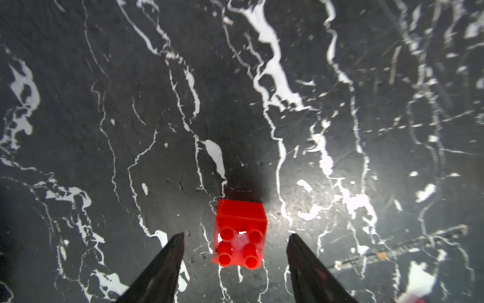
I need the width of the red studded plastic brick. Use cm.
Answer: 3.1 centimeters.
